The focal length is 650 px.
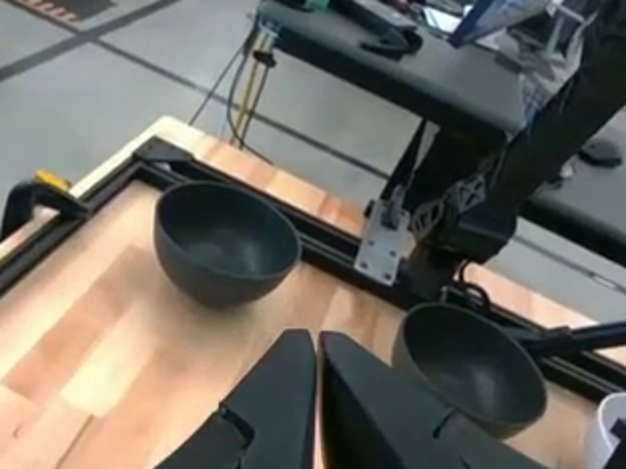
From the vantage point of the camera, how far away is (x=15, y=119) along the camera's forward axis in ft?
7.308

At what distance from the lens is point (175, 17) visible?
11.626 feet

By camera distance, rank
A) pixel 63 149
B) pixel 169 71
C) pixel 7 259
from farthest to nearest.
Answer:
pixel 169 71 > pixel 63 149 > pixel 7 259

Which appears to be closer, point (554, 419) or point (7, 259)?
point (7, 259)

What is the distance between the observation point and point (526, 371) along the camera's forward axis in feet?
2.120

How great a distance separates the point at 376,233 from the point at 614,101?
35.1cm

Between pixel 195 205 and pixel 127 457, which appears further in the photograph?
pixel 195 205

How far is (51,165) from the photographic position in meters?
2.099

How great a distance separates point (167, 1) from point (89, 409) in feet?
11.829

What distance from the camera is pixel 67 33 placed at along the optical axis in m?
2.913

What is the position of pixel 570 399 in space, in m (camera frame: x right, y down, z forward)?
(0.287, 0.186, 0.751)

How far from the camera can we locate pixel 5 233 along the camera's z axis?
2.089 feet

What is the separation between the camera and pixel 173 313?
61.5cm

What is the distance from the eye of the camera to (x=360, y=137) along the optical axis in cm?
312.1

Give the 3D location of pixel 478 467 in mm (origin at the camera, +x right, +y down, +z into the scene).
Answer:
(16, 22, 63)

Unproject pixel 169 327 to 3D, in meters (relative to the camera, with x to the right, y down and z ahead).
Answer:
(-0.135, 0.087, 0.598)

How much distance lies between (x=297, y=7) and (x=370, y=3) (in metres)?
0.169

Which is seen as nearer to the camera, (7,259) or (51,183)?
(7,259)

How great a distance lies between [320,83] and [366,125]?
0.407m

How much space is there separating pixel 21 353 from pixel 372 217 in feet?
1.629

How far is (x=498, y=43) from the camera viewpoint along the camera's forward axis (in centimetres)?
136.8

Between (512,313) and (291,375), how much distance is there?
756 millimetres

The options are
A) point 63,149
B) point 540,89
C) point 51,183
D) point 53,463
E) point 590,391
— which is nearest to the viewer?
point 53,463
